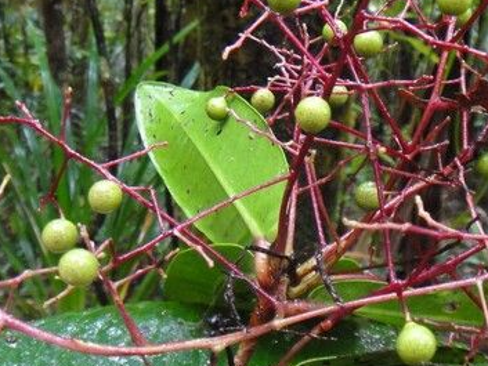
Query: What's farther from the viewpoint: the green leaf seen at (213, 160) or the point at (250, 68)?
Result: point at (250, 68)
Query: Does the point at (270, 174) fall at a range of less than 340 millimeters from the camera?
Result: yes
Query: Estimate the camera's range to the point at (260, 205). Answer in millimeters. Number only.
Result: 217
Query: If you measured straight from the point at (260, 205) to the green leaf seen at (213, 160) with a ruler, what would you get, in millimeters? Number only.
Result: 14
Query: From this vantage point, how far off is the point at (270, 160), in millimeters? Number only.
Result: 220
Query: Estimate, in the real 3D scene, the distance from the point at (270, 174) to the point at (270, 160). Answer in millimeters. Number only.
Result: 3
